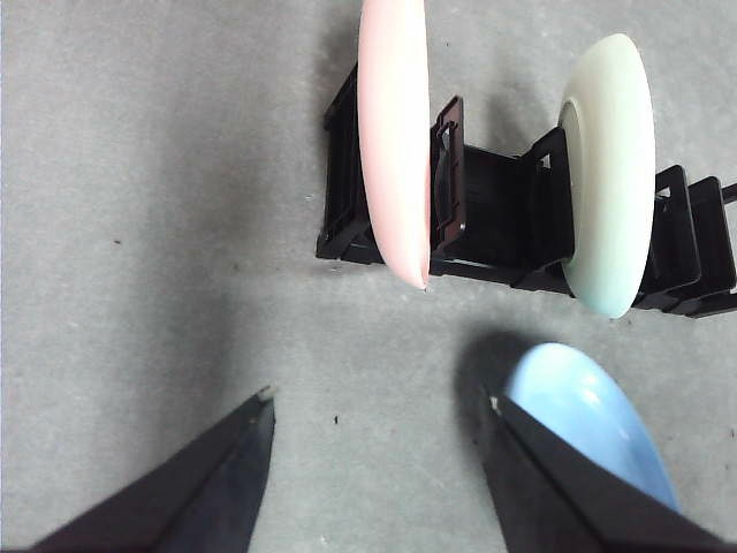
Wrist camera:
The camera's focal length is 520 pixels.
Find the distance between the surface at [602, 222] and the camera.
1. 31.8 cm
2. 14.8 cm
1
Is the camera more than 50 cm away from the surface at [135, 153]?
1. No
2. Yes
1
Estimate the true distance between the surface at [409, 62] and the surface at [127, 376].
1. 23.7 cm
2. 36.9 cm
1
